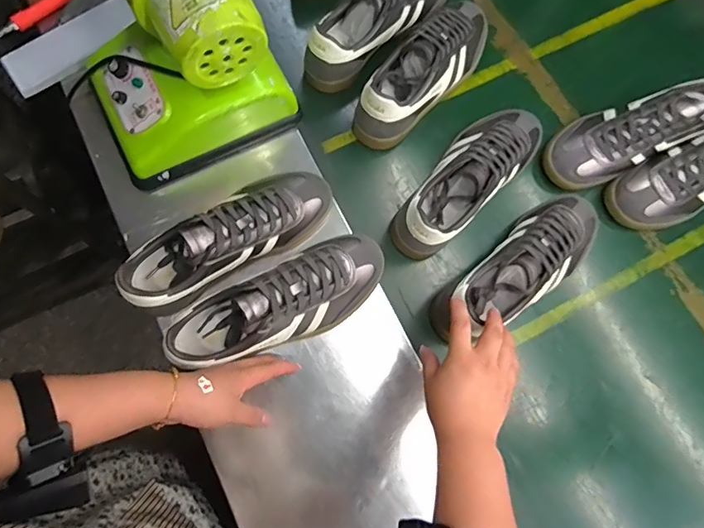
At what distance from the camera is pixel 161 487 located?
550mm

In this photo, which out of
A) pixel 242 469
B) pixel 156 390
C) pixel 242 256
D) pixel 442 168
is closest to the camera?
pixel 156 390

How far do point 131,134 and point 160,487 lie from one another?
0.412 m

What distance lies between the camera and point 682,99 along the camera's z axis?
63.6 cm

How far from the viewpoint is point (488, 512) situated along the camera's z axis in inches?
14.68

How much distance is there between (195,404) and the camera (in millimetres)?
434

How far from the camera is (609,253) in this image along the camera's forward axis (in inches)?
27.18

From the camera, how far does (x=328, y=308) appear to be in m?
0.542

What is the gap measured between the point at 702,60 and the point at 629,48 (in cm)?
13.1

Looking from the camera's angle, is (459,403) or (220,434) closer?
(459,403)

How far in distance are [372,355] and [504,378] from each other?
600 mm

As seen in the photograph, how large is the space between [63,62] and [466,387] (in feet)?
2.253

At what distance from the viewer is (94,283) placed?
3.925ft

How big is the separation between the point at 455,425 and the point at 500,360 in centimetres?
8.9

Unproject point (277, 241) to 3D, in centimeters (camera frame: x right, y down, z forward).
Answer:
(-8.9, -2.8, 54.9)

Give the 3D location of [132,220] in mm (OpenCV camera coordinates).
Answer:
(-295, -59, 608)

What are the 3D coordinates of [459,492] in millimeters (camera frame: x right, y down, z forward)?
(80, 173, 385)

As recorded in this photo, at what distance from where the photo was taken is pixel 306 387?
1.893 ft

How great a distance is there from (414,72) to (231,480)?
2.016 feet

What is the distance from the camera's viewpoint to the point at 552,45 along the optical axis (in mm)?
730

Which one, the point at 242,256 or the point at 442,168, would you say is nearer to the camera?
the point at 242,256

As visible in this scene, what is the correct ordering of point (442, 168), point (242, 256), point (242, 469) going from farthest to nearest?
1. point (242, 469)
2. point (442, 168)
3. point (242, 256)

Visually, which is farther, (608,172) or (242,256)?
(608,172)
